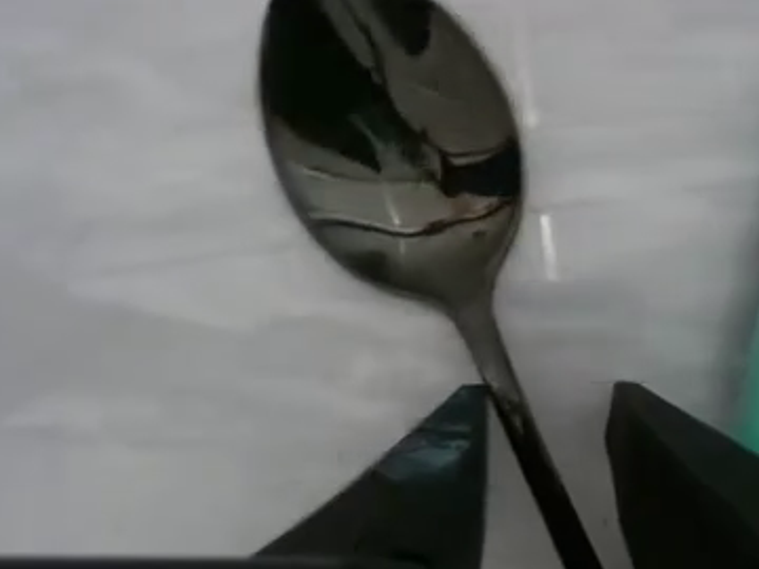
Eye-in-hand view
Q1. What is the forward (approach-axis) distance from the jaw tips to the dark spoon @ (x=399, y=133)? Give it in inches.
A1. about 0.3 in

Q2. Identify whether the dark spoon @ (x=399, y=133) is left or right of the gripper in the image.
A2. left

